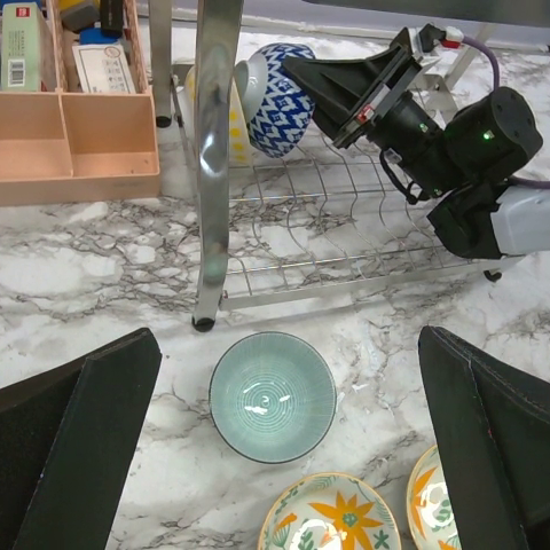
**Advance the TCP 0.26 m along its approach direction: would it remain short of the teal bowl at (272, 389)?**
No.

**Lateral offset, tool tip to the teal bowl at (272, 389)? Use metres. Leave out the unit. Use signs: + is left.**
0.029

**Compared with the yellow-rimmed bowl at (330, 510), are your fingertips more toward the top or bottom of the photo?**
Top.

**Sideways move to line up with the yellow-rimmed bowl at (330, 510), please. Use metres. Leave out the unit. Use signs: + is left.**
-0.026

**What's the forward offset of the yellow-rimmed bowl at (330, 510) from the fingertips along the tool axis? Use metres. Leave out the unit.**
0.019

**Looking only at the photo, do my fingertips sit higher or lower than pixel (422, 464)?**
Higher.

